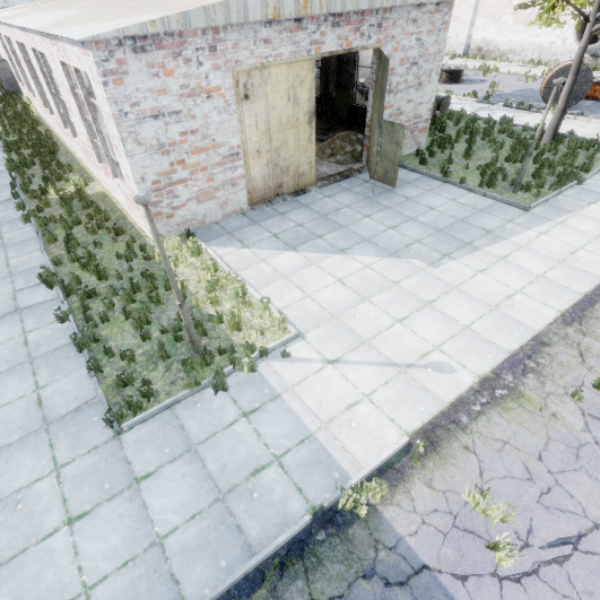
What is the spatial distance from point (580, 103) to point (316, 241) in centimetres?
2063

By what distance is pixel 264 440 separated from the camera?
5970mm

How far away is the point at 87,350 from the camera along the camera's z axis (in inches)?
294

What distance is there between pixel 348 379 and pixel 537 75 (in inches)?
1232

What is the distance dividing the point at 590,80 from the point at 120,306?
80.9 feet

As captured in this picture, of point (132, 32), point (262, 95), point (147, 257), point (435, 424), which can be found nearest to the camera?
point (435, 424)

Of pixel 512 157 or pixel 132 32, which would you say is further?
pixel 512 157

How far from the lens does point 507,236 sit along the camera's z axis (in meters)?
10.9

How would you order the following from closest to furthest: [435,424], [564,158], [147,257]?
1. [435,424]
2. [147,257]
3. [564,158]

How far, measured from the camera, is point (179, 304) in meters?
6.73

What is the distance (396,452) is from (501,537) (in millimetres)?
1657

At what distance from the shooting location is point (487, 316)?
8.24 m

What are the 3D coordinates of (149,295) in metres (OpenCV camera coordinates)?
(-3.63, -0.09, 8.56)

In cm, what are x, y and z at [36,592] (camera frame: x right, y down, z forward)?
(-343, 381, 432)

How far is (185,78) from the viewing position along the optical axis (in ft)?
31.2

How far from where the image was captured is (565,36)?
28.6m

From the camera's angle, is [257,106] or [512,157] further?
[512,157]

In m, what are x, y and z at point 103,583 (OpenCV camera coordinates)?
(-2.58, 3.72, 4.40)

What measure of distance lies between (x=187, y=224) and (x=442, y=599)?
425 inches

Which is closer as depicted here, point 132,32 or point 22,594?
point 22,594

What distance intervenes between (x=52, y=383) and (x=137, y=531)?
3.70 m

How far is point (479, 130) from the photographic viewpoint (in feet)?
58.7

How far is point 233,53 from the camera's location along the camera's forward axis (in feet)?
32.6
